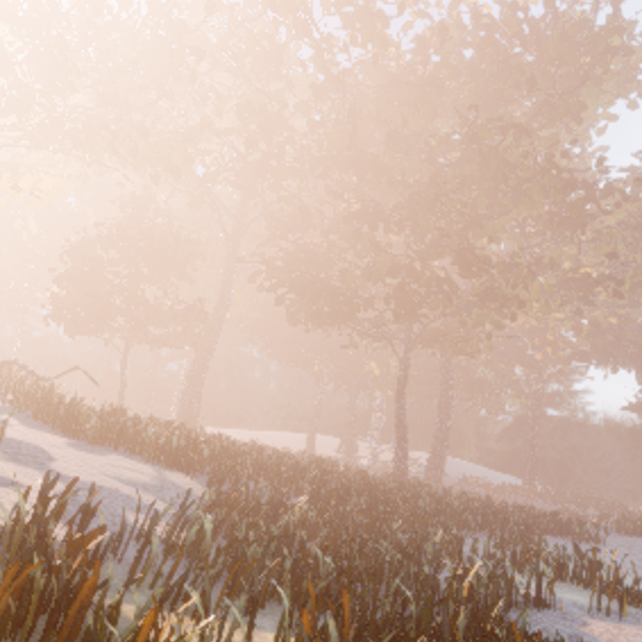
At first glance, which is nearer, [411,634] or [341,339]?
[411,634]

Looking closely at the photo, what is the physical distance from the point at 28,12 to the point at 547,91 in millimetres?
34221

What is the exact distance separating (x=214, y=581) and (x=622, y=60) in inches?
2172

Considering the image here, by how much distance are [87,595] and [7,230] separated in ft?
205

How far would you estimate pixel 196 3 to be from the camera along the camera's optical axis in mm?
51629

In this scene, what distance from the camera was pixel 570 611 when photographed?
50.4 ft

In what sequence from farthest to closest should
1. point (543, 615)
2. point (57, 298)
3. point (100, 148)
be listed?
point (57, 298) > point (100, 148) > point (543, 615)

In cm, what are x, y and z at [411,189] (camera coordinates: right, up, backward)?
(490, 695, -4287)

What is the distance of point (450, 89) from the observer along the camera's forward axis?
50095 millimetres

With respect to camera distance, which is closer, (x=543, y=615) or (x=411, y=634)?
(x=411, y=634)

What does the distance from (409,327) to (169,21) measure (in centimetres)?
2098

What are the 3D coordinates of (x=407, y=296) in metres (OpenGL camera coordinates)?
(4.43, 1.00, -39.62)

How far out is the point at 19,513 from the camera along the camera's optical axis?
8723 millimetres

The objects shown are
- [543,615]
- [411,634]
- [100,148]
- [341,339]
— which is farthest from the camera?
[341,339]

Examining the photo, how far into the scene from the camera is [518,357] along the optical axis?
67.8m

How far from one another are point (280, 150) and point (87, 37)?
46.0 feet

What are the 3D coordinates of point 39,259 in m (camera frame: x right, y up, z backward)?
(-23.47, 4.70, -60.25)

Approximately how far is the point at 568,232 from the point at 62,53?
36730 millimetres

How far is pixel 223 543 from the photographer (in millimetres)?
16280

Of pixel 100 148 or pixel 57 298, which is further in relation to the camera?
pixel 57 298

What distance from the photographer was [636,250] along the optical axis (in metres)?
52.4

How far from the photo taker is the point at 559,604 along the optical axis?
52.7 feet

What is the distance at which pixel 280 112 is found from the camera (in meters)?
44.4
